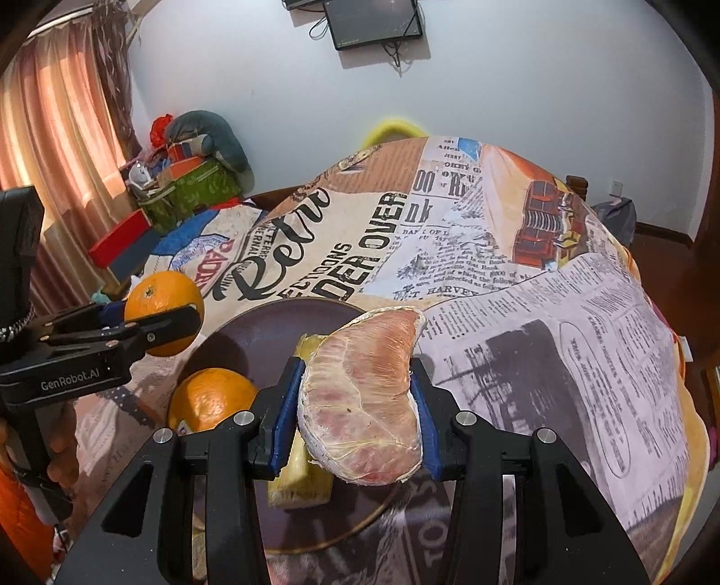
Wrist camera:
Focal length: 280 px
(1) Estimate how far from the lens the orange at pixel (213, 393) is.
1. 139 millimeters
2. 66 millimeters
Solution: 1
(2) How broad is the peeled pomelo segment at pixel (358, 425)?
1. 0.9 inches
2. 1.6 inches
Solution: 2
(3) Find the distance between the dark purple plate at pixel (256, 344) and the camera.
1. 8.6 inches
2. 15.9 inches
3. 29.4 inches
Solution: 1
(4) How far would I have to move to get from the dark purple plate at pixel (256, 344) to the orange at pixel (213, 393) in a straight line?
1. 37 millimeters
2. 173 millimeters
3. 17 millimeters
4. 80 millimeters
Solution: 4
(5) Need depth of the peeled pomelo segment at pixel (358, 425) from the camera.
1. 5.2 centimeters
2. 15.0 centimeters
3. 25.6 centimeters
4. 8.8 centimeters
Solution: 4
